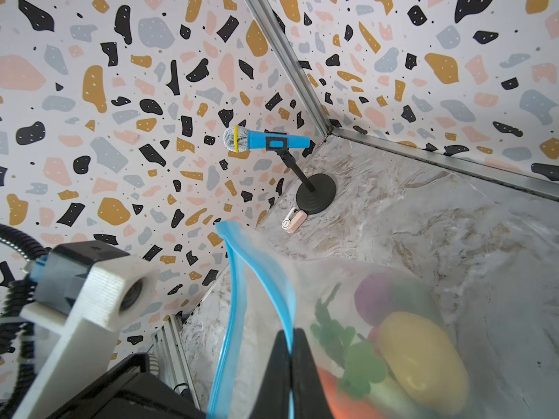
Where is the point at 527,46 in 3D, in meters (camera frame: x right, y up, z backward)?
(0.305, 0.188, -0.272)

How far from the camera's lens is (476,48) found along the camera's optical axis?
31.1 cm

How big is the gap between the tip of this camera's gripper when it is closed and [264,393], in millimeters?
32

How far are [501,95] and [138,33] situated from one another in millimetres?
634

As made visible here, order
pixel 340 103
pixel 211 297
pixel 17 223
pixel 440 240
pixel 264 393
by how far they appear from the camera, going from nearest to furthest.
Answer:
pixel 264 393, pixel 440 240, pixel 17 223, pixel 340 103, pixel 211 297

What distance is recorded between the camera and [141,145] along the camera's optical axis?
535 mm

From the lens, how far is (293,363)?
7.4 cm

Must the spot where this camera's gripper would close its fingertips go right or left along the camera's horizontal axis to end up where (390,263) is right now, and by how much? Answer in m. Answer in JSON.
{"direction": "right", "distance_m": 0.211}

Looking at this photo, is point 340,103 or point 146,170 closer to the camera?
point 146,170

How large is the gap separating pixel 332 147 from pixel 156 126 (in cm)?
45.5

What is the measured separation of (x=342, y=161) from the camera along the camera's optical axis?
2.088 ft

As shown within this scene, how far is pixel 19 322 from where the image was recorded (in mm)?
135

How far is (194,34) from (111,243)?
0.479 m

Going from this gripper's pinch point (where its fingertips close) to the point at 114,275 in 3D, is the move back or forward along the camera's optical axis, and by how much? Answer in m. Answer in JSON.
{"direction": "forward", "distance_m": 0.032}

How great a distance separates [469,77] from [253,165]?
511mm

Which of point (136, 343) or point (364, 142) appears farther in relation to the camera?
point (136, 343)

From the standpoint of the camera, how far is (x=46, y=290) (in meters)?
0.128

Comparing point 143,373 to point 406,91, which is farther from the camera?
point 406,91

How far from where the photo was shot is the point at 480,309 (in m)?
0.340

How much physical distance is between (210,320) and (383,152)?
0.605 metres

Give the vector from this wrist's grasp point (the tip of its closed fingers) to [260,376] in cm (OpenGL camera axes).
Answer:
(-3.9, -24.0, -34.6)

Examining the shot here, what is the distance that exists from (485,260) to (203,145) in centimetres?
61.6

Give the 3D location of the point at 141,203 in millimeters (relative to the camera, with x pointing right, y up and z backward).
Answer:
(-327, 15, -578)

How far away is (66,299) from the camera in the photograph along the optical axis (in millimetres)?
127

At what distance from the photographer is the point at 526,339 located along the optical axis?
300 millimetres

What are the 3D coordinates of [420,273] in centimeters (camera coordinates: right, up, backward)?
(25.0, -10.6, -40.7)

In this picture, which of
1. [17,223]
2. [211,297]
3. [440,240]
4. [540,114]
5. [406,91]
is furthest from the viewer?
[211,297]
